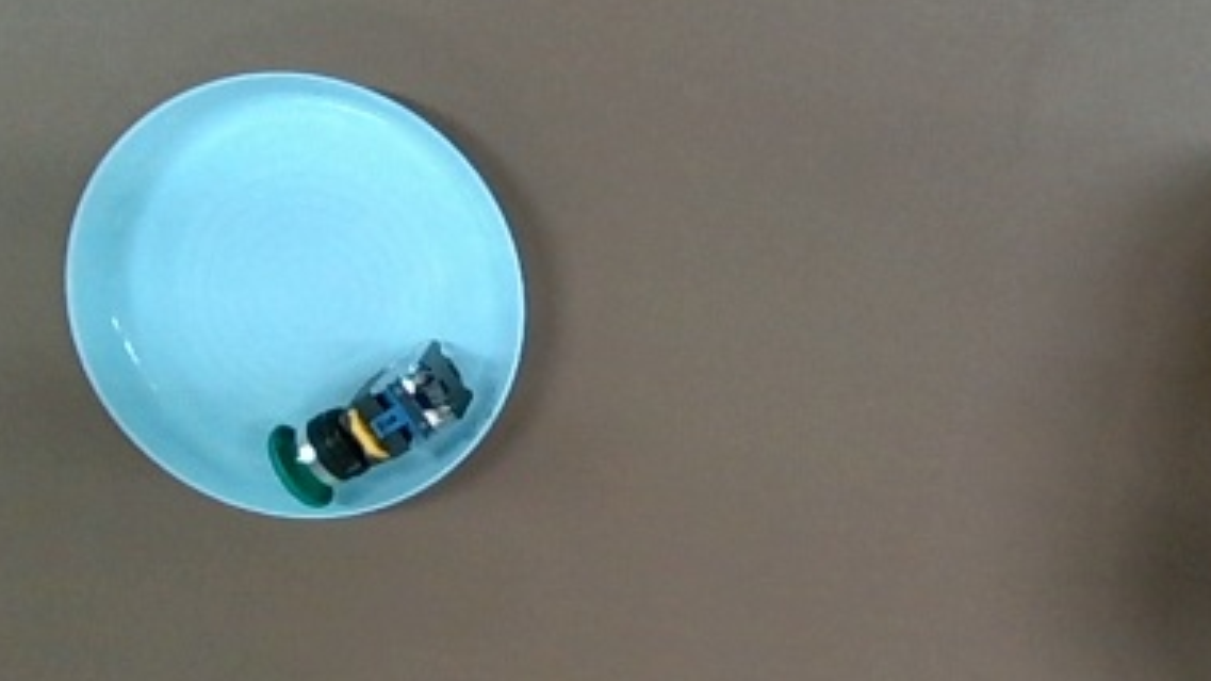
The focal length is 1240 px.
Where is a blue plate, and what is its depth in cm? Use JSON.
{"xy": [282, 231], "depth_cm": 51.3}
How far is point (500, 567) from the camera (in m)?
0.55
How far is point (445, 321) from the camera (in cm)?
52.3
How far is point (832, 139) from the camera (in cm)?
51.0
